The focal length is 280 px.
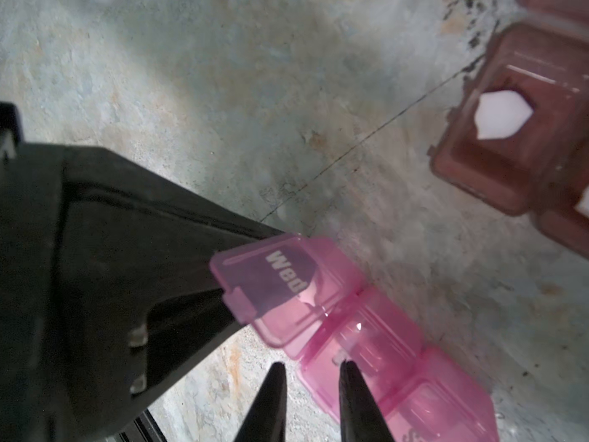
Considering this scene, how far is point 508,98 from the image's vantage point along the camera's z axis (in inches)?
3.13

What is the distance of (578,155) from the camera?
0.08 meters

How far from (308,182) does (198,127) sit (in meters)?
0.07

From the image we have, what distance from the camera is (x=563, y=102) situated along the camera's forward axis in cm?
7.6

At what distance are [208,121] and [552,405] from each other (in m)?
0.17

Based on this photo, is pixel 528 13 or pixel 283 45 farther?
pixel 283 45

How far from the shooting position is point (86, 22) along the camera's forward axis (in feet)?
0.64

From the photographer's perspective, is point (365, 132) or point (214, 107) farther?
point (214, 107)

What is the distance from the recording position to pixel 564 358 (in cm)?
8.5

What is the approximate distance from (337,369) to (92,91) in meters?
0.23

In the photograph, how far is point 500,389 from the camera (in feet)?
0.31

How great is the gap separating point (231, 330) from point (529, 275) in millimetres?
101

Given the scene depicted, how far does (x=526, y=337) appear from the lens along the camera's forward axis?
89mm

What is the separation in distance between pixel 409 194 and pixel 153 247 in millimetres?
84

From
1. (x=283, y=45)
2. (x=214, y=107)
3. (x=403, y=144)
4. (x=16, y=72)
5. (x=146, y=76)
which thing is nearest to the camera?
(x=403, y=144)

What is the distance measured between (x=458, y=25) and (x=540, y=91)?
32 millimetres

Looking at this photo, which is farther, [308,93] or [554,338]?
[308,93]

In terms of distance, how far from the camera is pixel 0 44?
0.873ft

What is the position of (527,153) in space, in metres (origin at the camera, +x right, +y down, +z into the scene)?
(0.070, -0.019, 0.081)

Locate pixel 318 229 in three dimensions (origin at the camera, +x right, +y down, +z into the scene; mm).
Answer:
(11, 3, 122)

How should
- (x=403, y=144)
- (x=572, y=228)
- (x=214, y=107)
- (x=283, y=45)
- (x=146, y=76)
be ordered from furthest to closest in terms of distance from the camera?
1. (x=146, y=76)
2. (x=214, y=107)
3. (x=283, y=45)
4. (x=403, y=144)
5. (x=572, y=228)

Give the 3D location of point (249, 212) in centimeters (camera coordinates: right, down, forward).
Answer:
(-2.2, -0.4, 14.1)

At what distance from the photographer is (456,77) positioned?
0.297ft
